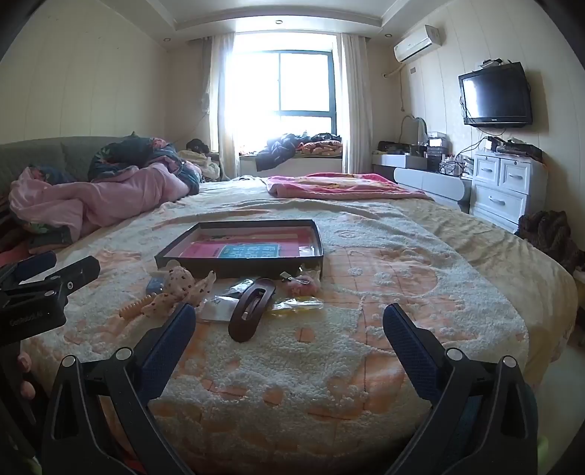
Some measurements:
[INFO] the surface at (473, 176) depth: 126.2 cm.
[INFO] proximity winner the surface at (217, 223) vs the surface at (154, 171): The surface at (217, 223).
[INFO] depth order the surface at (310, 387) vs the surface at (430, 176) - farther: The surface at (430, 176).
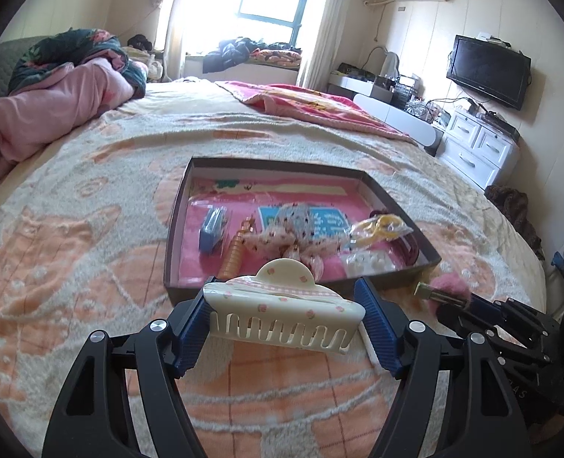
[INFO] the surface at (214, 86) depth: 116.9 cm.
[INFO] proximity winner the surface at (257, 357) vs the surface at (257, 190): The surface at (257, 357).
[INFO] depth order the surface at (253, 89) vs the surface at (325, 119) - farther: The surface at (253, 89).
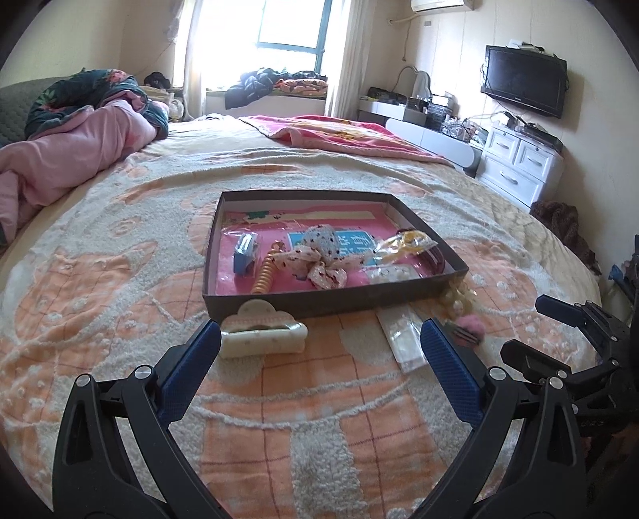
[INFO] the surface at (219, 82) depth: 217.6 cm.
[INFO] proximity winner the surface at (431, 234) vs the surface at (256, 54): The surface at (431, 234).
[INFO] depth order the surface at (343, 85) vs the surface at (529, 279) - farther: The surface at (343, 85).
